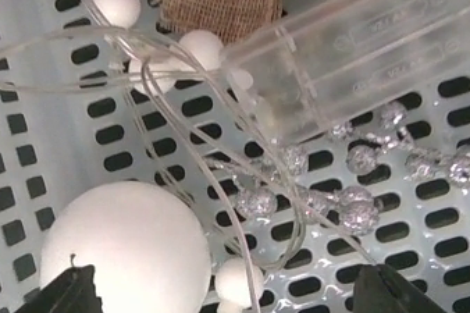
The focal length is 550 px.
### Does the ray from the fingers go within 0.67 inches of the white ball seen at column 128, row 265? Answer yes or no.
No

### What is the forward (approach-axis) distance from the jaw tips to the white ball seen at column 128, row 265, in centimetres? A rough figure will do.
3 centimetres

